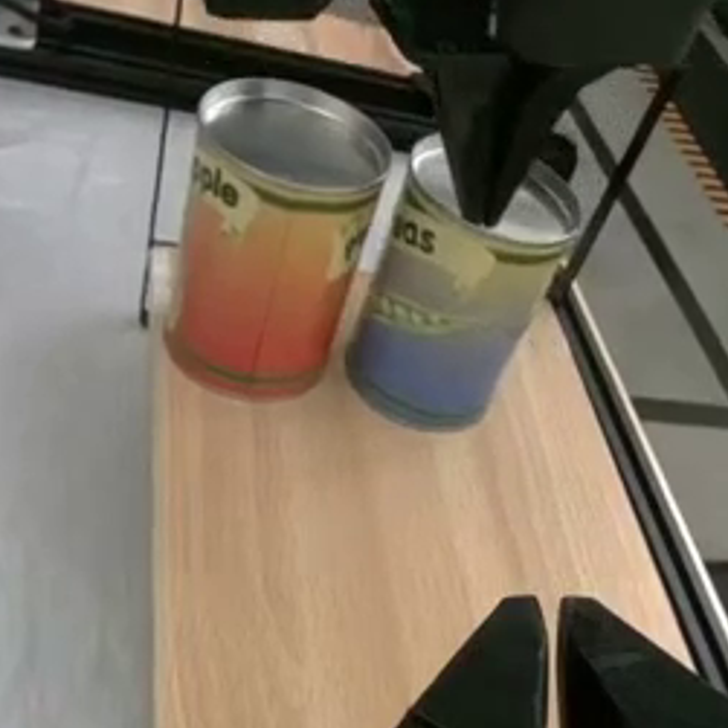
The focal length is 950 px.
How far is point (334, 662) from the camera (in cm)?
31.4
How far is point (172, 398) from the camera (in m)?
0.363
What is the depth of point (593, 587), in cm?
37.3
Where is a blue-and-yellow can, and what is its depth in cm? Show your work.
Position in the image: (448, 285)
Edge pixels: (376, 257), (533, 317)
Size in pixels = sqrt((533 - 376)^2 + (317 - 257)^2) = 168 px
Physical size ≈ 6.5 cm
Depth = focal length * physical size / size in pixels = 950 * 6.5 / 168 = 36.8 cm
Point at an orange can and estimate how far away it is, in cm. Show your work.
Position in the image: (253, 239)
Edge pixels: (260, 394), (305, 87)
Size in pixels = sqrt((305 - 260)^2 + (394 - 87)^2) = 310 px
Physical size ≈ 11.3 cm
Depth = focal length * physical size / size in pixels = 950 * 11.3 / 310 = 34.6 cm
